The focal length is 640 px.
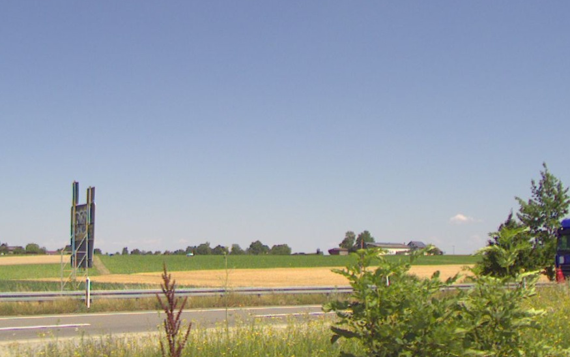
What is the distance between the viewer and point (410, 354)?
288 cm

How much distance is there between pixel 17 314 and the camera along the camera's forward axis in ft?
58.5

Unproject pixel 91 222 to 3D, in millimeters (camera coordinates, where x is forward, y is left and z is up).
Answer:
(24599, 7679, -1627)

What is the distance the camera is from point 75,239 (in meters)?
25.2

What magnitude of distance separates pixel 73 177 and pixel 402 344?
2493 cm

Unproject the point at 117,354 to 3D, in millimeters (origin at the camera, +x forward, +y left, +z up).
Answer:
(3937, 1072, -1081)

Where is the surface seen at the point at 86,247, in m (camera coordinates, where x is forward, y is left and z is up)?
(24.84, 7.97, -2.63)

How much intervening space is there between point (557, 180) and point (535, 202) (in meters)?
2.08

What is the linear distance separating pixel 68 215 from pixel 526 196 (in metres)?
35.2

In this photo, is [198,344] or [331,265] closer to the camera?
[331,265]

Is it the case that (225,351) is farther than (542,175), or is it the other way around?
(542,175)

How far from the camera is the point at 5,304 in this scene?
67.8 feet

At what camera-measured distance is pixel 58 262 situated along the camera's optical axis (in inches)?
999

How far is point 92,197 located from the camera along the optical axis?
976 inches

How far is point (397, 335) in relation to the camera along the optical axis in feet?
9.54

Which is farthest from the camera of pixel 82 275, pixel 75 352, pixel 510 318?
pixel 82 275

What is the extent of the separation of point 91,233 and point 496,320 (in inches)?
904

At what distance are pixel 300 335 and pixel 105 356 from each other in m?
1.31

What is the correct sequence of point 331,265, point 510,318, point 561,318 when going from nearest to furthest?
point 331,265
point 510,318
point 561,318

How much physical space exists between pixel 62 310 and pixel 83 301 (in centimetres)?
287

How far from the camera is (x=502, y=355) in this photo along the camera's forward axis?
3.36 m

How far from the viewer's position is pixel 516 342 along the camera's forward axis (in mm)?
3420

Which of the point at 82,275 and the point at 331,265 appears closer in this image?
the point at 331,265
